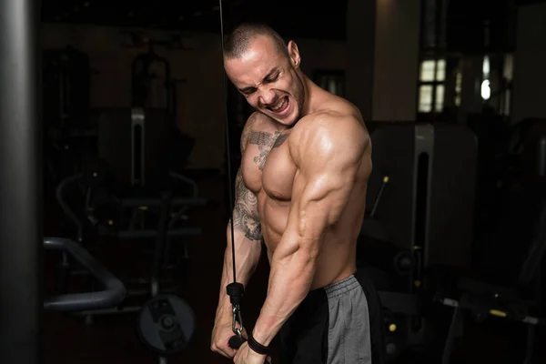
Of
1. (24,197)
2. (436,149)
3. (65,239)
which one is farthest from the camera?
(436,149)

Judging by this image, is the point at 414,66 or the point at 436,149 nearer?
the point at 436,149

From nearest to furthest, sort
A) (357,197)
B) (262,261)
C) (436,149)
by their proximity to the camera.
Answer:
(357,197)
(436,149)
(262,261)

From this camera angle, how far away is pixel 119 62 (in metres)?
8.66

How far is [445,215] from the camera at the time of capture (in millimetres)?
2574

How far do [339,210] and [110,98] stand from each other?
7816mm

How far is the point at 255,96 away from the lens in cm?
129

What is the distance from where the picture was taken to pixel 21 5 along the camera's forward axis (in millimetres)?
811

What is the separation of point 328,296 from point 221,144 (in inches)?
315

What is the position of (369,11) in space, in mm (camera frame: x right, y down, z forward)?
(680, -1209, 4840)

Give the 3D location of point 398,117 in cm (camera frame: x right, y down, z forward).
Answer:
(89, -45, 484)

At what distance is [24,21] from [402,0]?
4.15 m

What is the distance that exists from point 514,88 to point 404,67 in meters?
2.92

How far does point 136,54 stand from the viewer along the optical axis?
8.73 metres

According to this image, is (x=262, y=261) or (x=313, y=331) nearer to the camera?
(x=313, y=331)

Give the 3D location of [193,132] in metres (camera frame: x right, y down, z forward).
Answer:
(-1.06, -0.66, 9.12)

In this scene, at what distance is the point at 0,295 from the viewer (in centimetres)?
83

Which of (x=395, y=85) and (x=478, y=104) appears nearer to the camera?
(x=395, y=85)

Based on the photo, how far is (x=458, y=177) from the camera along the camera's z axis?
8.53 ft

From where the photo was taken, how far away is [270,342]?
130 centimetres

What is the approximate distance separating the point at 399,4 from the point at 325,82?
16.4 ft

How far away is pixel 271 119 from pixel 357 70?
3.63 meters

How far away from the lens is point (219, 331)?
1448mm
